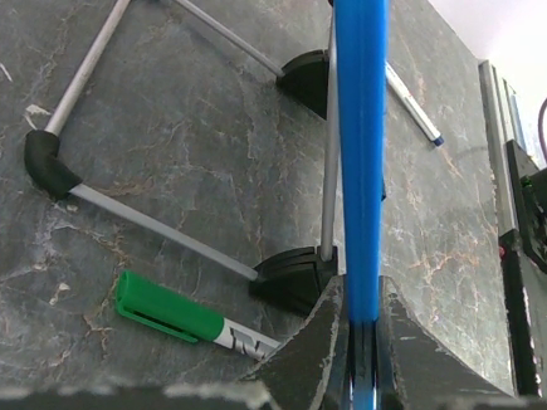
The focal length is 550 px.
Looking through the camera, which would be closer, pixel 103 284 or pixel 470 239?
pixel 103 284

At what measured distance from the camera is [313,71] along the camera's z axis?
33.8cm

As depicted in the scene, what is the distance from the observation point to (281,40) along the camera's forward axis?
0.381 metres

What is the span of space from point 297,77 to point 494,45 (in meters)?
0.567

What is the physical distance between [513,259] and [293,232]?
0.283 m

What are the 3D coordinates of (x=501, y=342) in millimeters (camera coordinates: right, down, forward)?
(168, 102, 380)

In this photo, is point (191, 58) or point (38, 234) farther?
point (191, 58)

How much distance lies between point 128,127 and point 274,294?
3.80 inches

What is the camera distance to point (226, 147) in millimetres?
287

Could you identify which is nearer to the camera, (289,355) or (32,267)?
(289,355)

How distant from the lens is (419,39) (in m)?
0.602

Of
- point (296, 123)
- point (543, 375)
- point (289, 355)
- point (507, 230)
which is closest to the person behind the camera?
point (289, 355)

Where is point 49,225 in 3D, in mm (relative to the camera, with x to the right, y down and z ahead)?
(-76, 7, 204)

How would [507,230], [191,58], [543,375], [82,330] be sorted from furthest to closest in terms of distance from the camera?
[507,230]
[543,375]
[191,58]
[82,330]

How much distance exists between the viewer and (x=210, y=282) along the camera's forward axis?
23.6 cm

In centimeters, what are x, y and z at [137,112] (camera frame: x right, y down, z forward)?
(-5.9, -4.1, 25.9)

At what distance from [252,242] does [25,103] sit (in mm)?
107

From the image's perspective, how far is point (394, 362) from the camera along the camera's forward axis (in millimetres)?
84

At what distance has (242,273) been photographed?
24.8 centimetres

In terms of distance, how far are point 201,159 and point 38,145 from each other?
7.6 centimetres

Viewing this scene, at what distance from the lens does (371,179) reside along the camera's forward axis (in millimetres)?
76

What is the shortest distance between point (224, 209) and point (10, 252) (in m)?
0.096

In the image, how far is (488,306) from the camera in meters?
0.396
